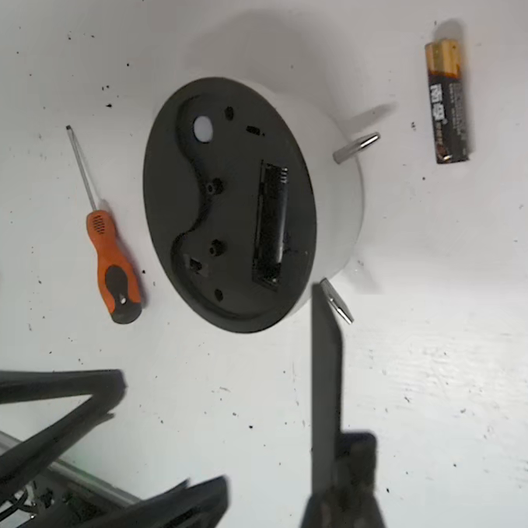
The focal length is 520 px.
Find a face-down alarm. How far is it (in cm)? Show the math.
Position in the image: (234, 204)
Edges: (232, 332), (275, 91)
Apparent size = √((275 - 232)² + (332 - 91)²) = 245 px
Actual size ≈ 10.7 cm
Depth = focal length × actual size / apparent size = 520 × 10.7 / 245 = 22.7 cm
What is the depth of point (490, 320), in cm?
23.9
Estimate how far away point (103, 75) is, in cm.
38.2
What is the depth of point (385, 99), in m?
0.250
